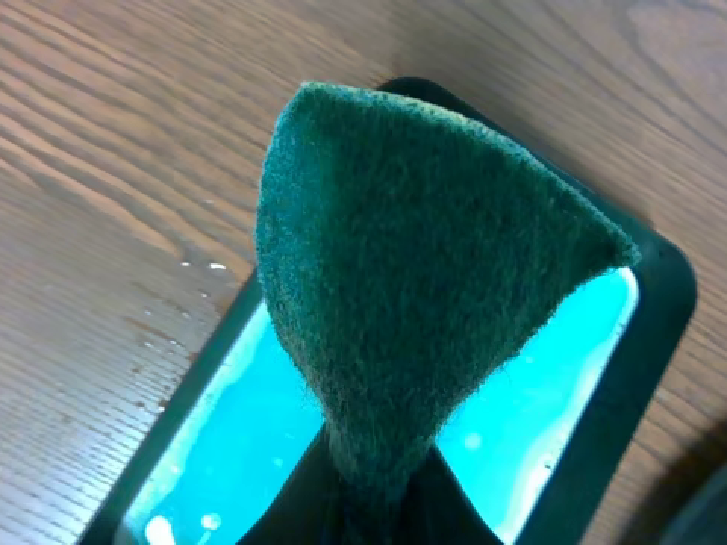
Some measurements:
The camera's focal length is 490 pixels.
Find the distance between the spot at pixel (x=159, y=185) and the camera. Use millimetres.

It's 248 mm away.

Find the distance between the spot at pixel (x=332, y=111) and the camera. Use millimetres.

It's 81 mm away.

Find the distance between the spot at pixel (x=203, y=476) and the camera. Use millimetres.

It's 232 mm away.

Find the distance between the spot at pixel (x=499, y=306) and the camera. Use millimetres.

It's 72 mm away.

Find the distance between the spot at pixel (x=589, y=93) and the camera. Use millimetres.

It's 282 mm away.

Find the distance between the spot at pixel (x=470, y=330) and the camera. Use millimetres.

It's 71 mm away.

